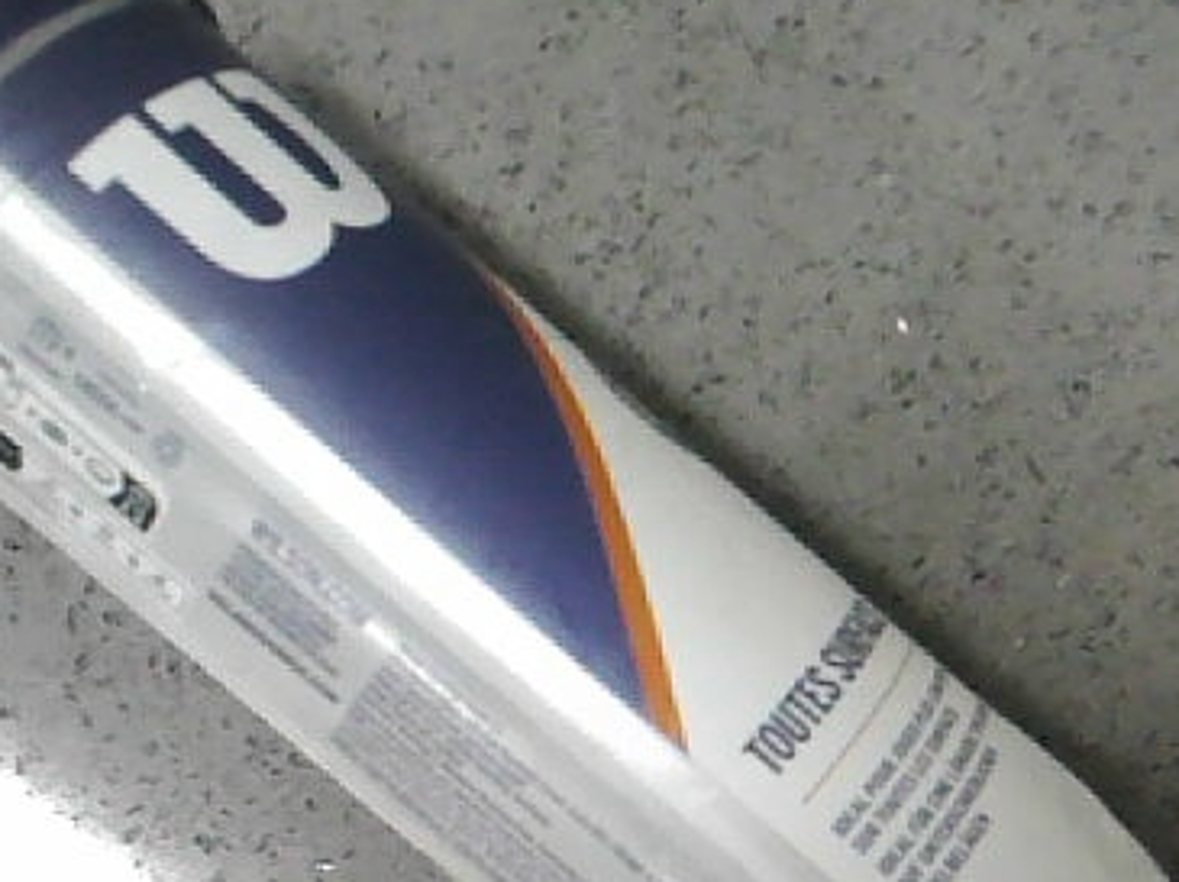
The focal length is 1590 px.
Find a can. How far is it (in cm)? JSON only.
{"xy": [72, 240], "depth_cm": 20.8}
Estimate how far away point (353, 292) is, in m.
0.213
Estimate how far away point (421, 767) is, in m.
0.224
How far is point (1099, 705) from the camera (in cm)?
29.5
